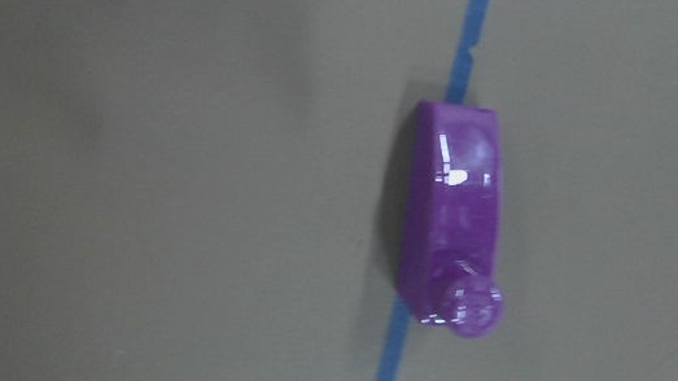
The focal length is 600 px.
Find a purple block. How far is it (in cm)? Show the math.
Position in the image: (446, 272)
Edge pixels: (448, 324), (465, 107)
Apparent size = sqrt((465 - 448)^2 + (324 - 107)^2) = 218 px
Actual size: about 9.1 cm
Depth = focal length * actual size / apparent size = 600 * 9.1 / 218 = 25.0 cm
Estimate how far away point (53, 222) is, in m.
0.25
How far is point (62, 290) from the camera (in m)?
0.26
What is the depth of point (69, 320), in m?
0.26
